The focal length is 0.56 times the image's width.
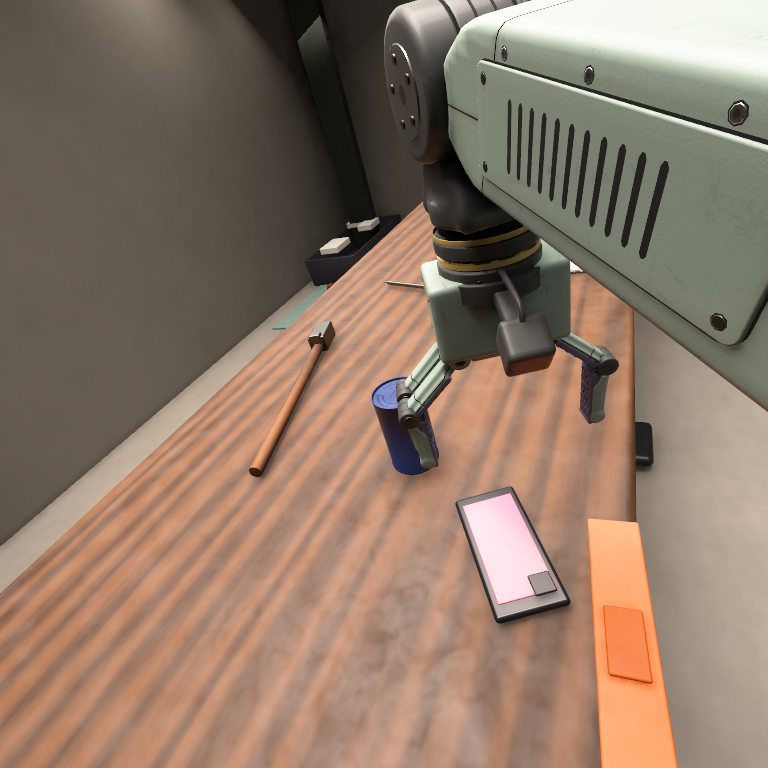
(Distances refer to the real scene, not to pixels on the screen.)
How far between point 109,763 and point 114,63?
2869mm

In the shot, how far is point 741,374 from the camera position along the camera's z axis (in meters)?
0.10

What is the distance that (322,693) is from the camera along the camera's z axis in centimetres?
41.8

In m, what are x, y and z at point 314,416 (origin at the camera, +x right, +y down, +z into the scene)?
(-0.124, 0.058, 0.794)

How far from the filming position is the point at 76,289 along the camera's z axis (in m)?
2.10

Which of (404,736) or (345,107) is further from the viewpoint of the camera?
(345,107)

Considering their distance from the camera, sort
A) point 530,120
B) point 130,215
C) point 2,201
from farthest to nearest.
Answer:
point 130,215 → point 2,201 → point 530,120

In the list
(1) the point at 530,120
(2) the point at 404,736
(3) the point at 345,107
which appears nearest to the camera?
(1) the point at 530,120

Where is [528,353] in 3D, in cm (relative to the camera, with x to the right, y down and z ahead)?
(7.1, -1.5, 21.8)

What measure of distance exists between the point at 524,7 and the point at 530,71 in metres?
0.04

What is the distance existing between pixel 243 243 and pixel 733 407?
281.7 centimetres

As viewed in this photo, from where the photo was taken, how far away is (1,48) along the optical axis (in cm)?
181.1

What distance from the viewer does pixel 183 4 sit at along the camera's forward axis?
8.334 ft

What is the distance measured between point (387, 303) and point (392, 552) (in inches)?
28.35

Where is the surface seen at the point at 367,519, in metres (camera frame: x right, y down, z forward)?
(-0.021, 0.175, 0.574)

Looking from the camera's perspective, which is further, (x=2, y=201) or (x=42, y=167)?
(x=42, y=167)

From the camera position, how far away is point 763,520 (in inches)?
45.87

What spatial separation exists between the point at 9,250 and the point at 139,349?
694 mm

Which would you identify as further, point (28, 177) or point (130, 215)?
point (130, 215)

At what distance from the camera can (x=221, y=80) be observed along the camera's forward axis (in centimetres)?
279.9

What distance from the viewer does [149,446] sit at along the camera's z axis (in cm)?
222.3

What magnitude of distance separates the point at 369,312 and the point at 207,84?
8.287 ft

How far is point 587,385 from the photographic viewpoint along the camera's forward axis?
33.2 cm
